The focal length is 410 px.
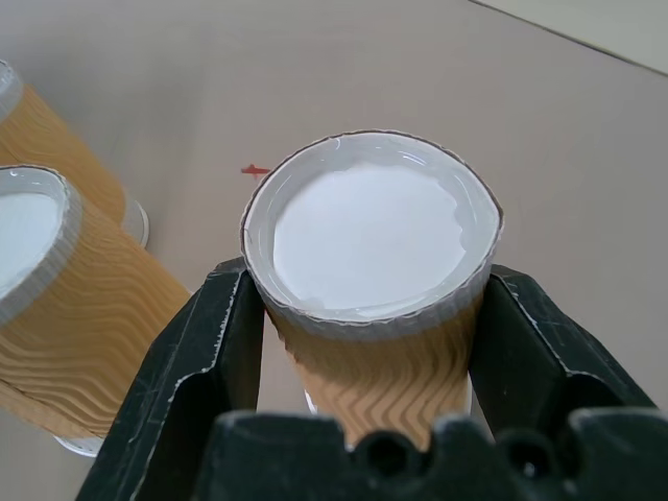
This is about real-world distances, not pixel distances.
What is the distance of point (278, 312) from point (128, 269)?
2.48 inches

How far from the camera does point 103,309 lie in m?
0.11

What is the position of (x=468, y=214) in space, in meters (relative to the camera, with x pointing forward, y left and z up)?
(0.080, -0.027, 0.007)

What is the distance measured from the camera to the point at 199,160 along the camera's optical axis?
230 mm

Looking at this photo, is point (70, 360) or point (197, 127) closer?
point (70, 360)

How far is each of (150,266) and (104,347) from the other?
0.094 ft

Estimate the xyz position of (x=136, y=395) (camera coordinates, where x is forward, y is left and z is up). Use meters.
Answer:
(0.060, 0.028, -0.021)

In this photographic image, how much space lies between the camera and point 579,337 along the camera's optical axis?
0.06 metres

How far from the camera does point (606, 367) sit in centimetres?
6.0

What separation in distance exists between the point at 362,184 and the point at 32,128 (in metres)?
0.14

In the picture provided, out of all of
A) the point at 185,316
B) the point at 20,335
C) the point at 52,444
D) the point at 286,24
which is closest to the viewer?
the point at 185,316

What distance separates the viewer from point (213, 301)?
0.08m

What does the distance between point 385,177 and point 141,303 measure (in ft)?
0.27

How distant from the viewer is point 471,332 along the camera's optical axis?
3.25 inches

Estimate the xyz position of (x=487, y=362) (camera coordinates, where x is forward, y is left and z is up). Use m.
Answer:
(0.081, -0.031, -0.022)

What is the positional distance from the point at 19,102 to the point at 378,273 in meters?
0.15

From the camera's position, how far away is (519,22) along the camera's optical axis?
11.02 inches

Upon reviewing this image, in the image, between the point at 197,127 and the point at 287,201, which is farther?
the point at 197,127

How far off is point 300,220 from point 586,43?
10.53 inches

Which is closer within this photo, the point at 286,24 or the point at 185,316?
the point at 185,316

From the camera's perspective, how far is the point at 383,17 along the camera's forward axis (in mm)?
306

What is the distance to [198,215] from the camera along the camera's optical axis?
0.20 m

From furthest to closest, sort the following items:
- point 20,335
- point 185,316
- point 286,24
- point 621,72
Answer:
point 286,24 → point 621,72 → point 20,335 → point 185,316
